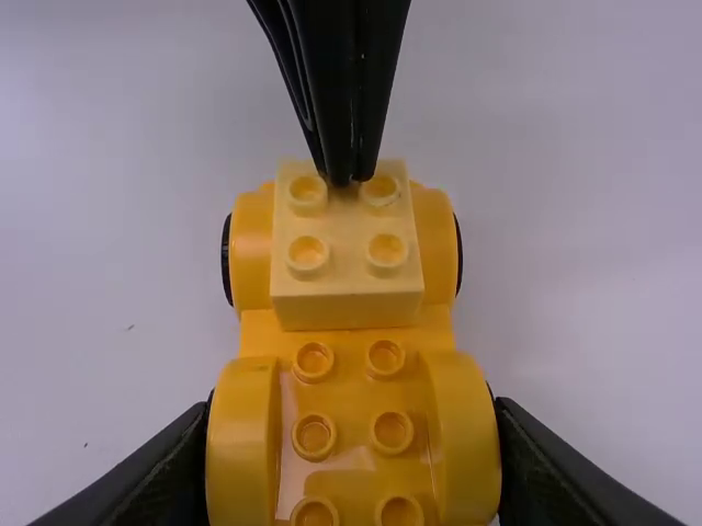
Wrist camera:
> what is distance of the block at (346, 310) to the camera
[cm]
9.3
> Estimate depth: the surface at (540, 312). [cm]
12.9
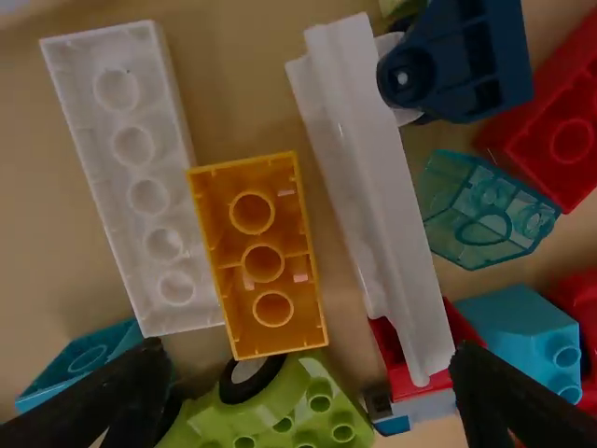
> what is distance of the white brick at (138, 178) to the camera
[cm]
11.3
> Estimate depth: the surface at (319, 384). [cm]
12.9
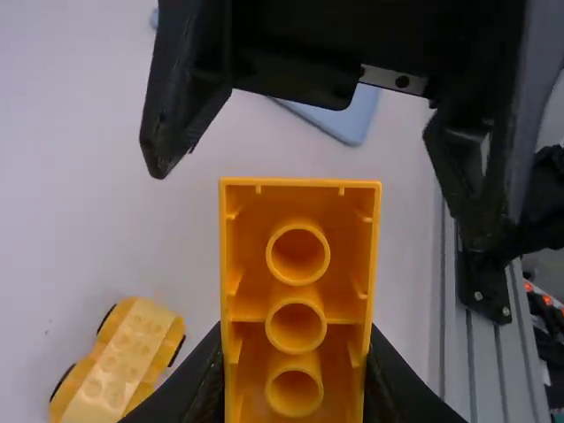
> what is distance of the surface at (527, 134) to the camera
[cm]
8.1
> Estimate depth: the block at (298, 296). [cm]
7.9
